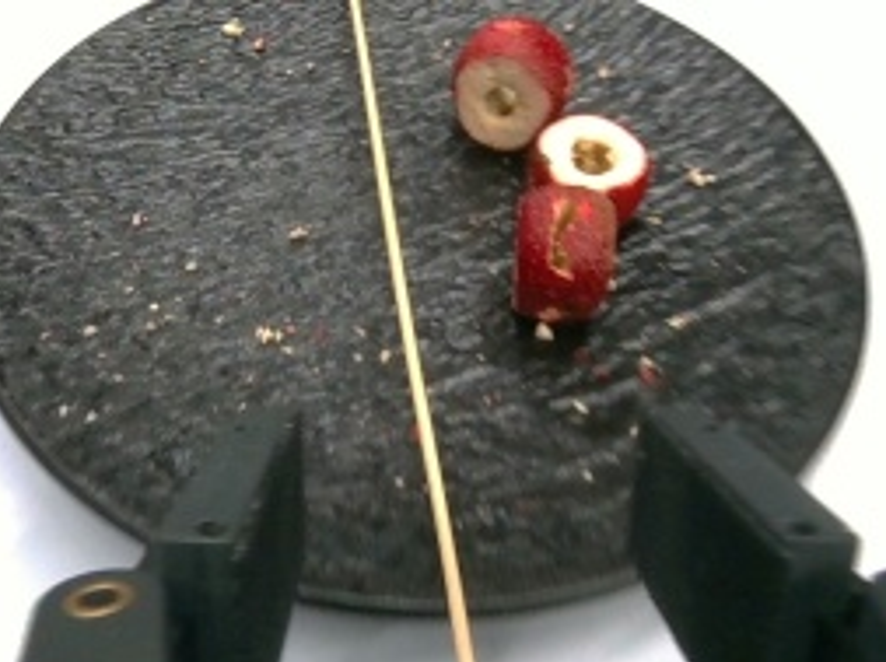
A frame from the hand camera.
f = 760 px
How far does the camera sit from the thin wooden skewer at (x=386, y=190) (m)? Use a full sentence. Seen from the camera, the thin wooden skewer at (x=386, y=190) lies at a depth of 0.195 m.
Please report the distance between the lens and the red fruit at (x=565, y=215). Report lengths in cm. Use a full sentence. The red fruit at (x=565, y=215) sits 16.2 cm from the camera.
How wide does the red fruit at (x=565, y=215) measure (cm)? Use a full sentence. Measured across, the red fruit at (x=565, y=215) comes to 2.1 cm.
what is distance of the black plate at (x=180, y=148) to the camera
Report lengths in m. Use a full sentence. The camera is separated from the black plate at (x=180, y=148) by 0.198 m.
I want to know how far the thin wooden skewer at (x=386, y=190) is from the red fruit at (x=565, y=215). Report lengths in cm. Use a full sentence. The actual distance between the thin wooden skewer at (x=386, y=190) and the red fruit at (x=565, y=215) is close to 5.2 cm.
